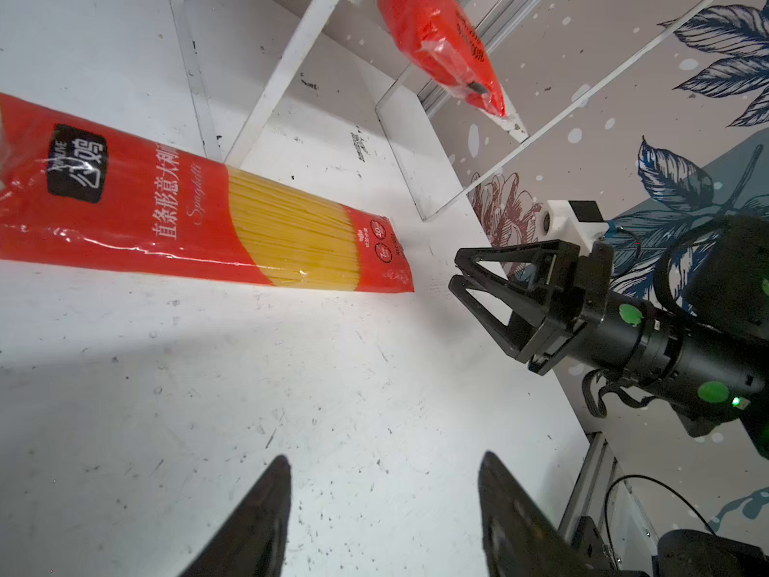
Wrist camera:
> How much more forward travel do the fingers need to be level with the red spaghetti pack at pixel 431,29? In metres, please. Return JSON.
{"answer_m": 0.113}
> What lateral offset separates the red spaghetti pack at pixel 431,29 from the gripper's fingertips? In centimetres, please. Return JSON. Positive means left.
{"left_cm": -2.4}
